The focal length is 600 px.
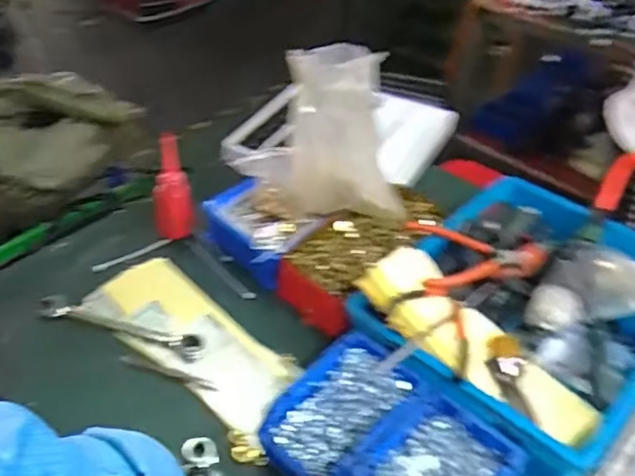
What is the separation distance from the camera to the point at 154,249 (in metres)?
0.841

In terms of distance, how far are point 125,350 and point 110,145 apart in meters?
0.830

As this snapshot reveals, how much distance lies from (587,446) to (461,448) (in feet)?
0.379

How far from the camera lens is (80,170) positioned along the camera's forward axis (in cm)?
144.1

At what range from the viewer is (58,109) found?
139.5 cm

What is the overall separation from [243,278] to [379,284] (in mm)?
203

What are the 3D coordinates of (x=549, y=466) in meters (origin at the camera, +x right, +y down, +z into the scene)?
(0.215, 0.215, 0.616)

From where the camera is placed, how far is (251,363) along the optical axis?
727mm

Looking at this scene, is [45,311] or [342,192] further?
[342,192]

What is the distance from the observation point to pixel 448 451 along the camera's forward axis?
2.052 ft

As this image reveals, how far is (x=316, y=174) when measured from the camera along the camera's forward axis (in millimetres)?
849

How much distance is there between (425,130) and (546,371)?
0.526 metres

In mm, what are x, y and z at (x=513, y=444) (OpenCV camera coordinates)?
(185, 198, 622)

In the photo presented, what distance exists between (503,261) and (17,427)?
59.2cm

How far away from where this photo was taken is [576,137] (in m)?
1.774

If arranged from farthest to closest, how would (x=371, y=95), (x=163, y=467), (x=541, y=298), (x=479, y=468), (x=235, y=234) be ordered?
(x=371, y=95)
(x=235, y=234)
(x=541, y=298)
(x=479, y=468)
(x=163, y=467)

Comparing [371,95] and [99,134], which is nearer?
[371,95]

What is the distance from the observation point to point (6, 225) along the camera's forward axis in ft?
5.005

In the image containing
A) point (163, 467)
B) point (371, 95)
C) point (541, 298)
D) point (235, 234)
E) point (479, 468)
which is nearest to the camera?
point (163, 467)

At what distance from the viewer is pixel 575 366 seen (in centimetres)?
73.1

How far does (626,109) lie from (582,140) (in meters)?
0.687

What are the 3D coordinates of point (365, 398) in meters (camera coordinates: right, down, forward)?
(0.047, 0.168, 0.654)

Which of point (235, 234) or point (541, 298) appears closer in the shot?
point (541, 298)
